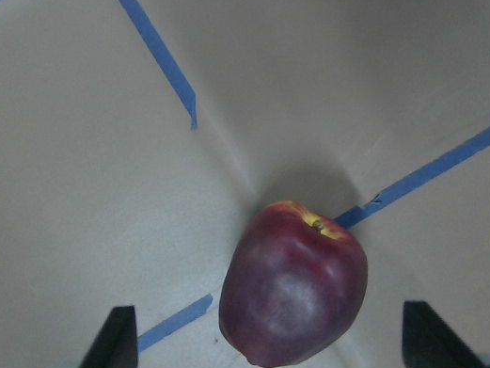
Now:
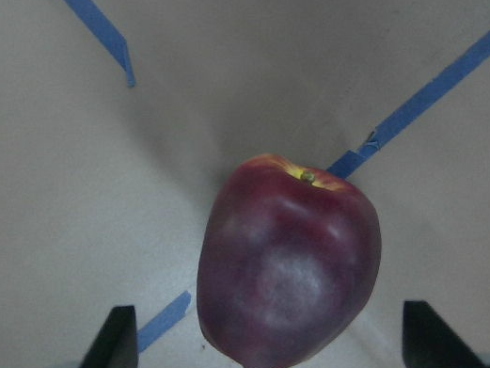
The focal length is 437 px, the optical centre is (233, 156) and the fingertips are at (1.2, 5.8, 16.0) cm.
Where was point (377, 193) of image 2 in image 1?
[374, 243]
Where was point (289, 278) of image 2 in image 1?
[292, 299]
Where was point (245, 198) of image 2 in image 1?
[268, 235]
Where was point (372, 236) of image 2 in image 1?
[359, 279]
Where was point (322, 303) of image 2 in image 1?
[313, 322]
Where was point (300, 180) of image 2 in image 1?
[312, 227]
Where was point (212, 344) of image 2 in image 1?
[226, 338]
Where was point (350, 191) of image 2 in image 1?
[348, 241]
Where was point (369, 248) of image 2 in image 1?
[355, 287]
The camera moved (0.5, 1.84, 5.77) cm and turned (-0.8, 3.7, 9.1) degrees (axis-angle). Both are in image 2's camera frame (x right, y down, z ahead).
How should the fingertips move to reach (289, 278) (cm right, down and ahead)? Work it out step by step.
In image 1: (292, 299)
Lens distortion: small
Without the rotation = (292, 299) rotated by (0.8, -3.7, -9.1) degrees = (284, 282)
Disparity in x = 284 - 289 = -5 px, too small to triangulate
Depth: about 15.4 cm
Right of the camera = (x - centre x) * depth / focal length = (289 - 233) * 15.4 / 437 = 2.0 cm
Down from the camera = (y - centre y) * depth / focal length = (278 - 156) * 15.4 / 437 = 4.3 cm
Offset = (right, down, depth) - fingertips = (2.0, 4.3, 15.4) - (1.2, 5.8, 16.0) = (0.8, -1.5, -0.6) cm
If I closed now, would that point be between the fingertips? maybe
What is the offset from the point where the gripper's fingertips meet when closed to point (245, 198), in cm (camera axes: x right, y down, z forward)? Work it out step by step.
In image 1: (268, 235)
Lens distortion: small
Without the rotation = (268, 235) rotated by (0.8, -3.7, -9.1) degrees = (251, 224)
Disparity in y = 224 - 198 = 26 px
Pixels from centre = 224 - 156 = 68 px
Depth = (focal length * move down - pixels from centre * move ahead) / disparity = (437 * 1.84 - 68 * 5.77) / 26 = (804.08 - 392.36) / 26 = 411.72 / 26 = 15.8 cm
Right of the camera = (x - centre x) * depth / focal length = (245 - 233) * 15.8 / 437 = 0.4 cm
Down from the camera = (y - centre y) * depth / focal length = (198 - 156) * 15.8 / 437 = 1.5 cm
Offset = (right, down, depth) - fingertips = (0.4, 1.5, 15.8) - (1.2, 5.8, 16.0) = (-0.8, -4.3, -0.2) cm
If I closed now, would that point be between the fingertips? no
